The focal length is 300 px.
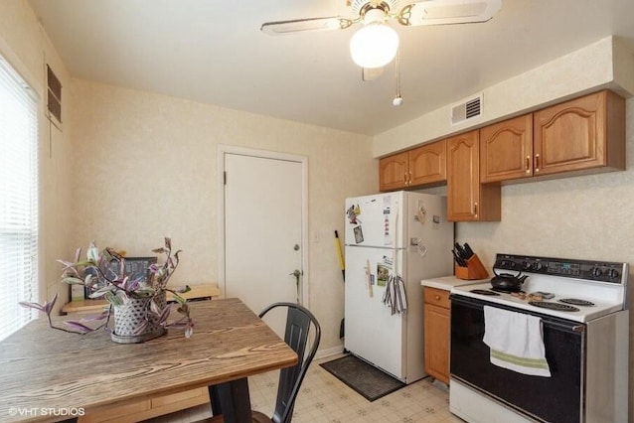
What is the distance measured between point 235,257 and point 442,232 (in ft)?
6.22

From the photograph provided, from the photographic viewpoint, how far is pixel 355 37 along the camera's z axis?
3.92 feet

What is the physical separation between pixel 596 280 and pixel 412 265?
1145mm

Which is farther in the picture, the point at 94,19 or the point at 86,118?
the point at 86,118

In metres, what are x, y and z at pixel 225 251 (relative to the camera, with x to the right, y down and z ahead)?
(-0.80, 0.35, 2.63)

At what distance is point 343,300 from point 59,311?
2.35 metres

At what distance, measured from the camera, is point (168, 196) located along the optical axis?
244 cm

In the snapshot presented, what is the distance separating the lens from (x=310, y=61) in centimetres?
188

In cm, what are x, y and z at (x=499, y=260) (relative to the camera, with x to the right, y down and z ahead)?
(145, 39, 239)

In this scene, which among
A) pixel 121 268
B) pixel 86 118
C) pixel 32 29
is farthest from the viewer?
pixel 86 118

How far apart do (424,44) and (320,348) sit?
275cm

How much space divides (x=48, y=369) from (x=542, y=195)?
2.86 metres

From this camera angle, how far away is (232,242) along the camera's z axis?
2675 mm

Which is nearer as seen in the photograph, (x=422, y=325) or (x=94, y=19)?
(x=94, y=19)

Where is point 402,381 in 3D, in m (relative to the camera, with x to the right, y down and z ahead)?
(0.71, 1.41, 2.50)

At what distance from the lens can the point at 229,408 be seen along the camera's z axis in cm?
106

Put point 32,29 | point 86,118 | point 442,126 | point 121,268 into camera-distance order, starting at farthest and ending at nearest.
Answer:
point 442,126 > point 86,118 > point 32,29 > point 121,268

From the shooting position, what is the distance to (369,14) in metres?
1.24

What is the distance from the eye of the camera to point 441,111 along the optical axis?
2607 millimetres

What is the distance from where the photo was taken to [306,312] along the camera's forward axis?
1.37 metres

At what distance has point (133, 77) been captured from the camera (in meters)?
2.14

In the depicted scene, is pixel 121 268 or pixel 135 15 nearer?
pixel 121 268

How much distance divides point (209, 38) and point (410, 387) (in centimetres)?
287
